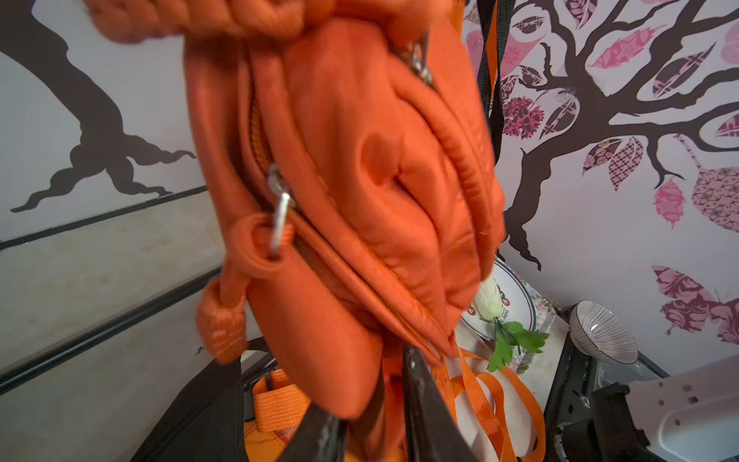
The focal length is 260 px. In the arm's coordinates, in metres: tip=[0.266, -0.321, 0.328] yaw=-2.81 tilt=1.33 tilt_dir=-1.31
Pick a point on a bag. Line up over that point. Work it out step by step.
Bag: pixel (340, 133)
Where the gripper would land: (372, 367)
Gap right in the picture ≈ -0.024 m
Gap up in the picture ≈ 0.021 m
Picture right, in the arm's axes = (cos(yaw), sin(yaw)) = (cos(-2.81), sin(-2.81)) = (-0.946, -0.326)
Picture up, in the arm's axes = (-sin(yaw), cos(yaw)) = (0.326, -0.946)
Move = gap right × picture right + gap up × picture up = -0.024 × (-0.946, -0.326) + 0.021 × (0.326, -0.946) = (0.030, -0.012) m
Goal = tip + move = (0.266, -0.321) + (0.030, -0.012) = (0.296, -0.333) m
Length of the move = √(0.030² + (-0.012)²) = 0.032 m
Lined up before the move (within 0.02 m)? 0.032 ≥ 0.02, so no
